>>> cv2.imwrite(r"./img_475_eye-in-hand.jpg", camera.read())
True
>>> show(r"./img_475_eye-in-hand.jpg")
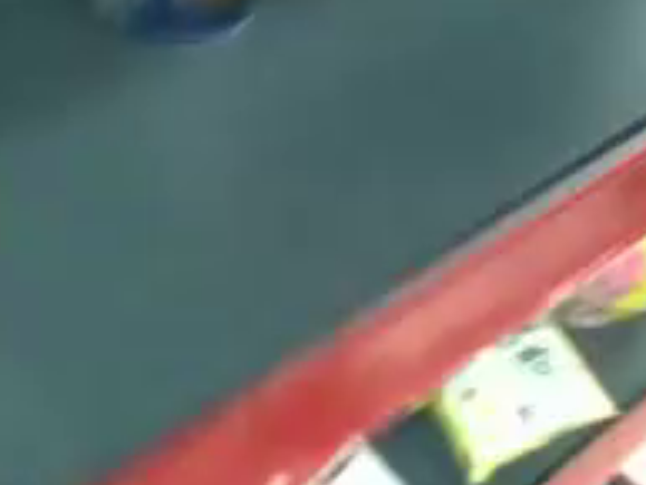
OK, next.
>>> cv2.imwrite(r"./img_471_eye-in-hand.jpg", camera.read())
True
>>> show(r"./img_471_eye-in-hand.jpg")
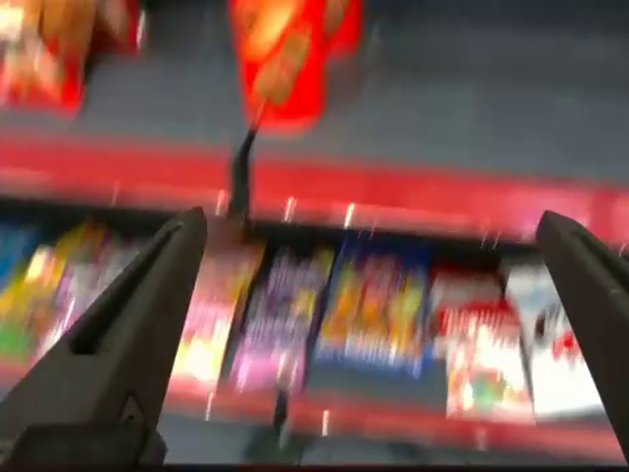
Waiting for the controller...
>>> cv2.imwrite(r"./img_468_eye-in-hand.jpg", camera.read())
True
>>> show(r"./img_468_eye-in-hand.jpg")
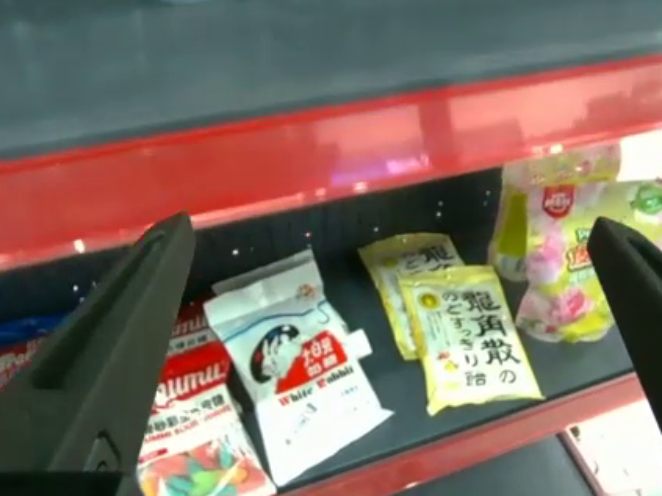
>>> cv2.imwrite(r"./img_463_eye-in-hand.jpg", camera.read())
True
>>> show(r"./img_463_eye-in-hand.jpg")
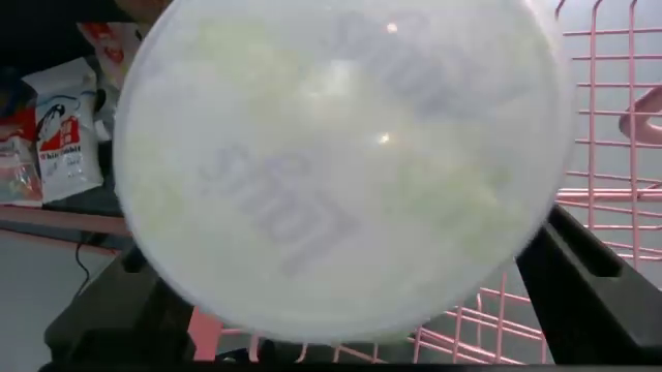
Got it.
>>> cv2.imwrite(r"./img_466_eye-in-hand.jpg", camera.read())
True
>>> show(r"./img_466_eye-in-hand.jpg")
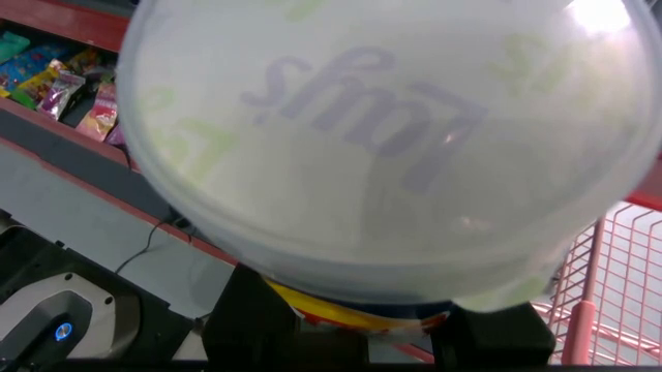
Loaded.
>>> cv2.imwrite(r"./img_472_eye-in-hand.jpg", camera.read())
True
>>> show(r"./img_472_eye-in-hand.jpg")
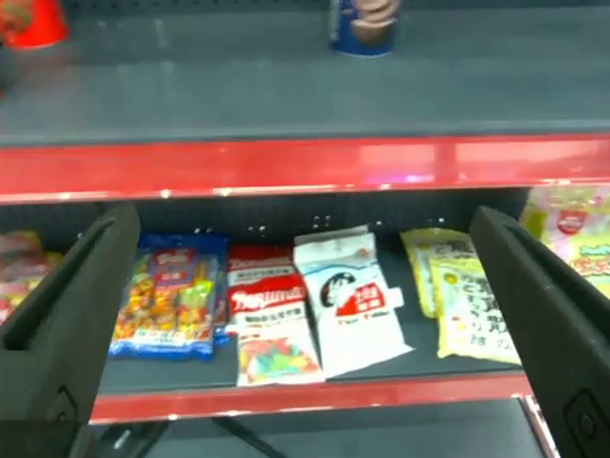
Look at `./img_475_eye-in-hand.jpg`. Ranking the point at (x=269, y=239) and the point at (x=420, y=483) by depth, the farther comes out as the point at (x=420, y=483).
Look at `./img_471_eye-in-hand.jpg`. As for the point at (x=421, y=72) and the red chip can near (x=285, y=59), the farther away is the point at (x=421, y=72).
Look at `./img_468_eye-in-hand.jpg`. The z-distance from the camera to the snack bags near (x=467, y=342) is 0.59 metres.
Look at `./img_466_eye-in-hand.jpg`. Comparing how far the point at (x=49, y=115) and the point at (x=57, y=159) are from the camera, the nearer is the point at (x=49, y=115).
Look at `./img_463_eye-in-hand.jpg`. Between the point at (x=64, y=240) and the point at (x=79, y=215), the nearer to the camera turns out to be the point at (x=79, y=215).
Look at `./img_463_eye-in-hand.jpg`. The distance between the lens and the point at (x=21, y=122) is 0.57 metres.
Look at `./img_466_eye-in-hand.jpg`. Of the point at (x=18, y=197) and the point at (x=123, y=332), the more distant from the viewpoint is the point at (x=18, y=197).
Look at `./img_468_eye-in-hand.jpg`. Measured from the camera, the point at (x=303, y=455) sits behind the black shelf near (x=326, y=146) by 0.30 metres.
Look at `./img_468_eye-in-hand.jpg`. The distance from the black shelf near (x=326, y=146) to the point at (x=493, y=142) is 0.08 metres.
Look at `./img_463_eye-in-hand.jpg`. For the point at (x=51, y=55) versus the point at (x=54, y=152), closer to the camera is the point at (x=54, y=152).
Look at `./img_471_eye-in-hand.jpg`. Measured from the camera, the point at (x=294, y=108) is 0.33 metres away.
